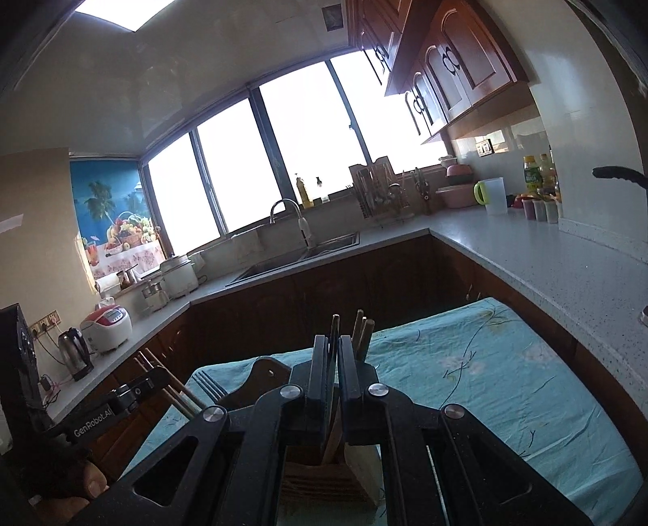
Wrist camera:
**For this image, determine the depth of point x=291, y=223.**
approximately 168.6 cm

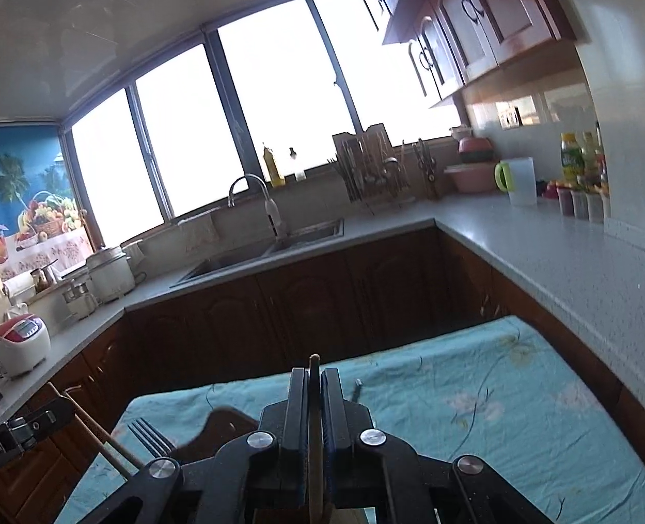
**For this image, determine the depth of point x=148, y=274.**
approximately 181.0 cm

